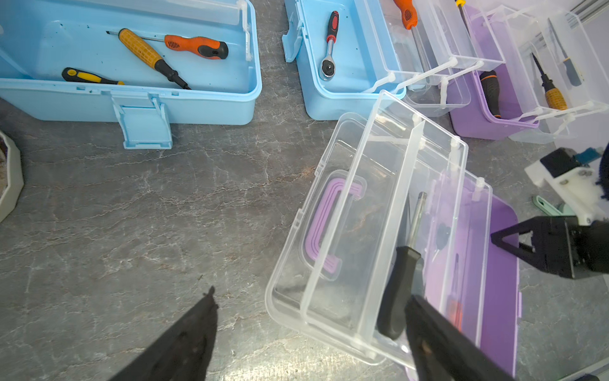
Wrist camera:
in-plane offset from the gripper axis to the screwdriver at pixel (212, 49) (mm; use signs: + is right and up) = [-138, 117]
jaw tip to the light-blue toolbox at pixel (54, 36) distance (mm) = 444
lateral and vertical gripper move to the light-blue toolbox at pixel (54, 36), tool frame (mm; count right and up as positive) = [-329, 128]
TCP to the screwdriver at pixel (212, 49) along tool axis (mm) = 308
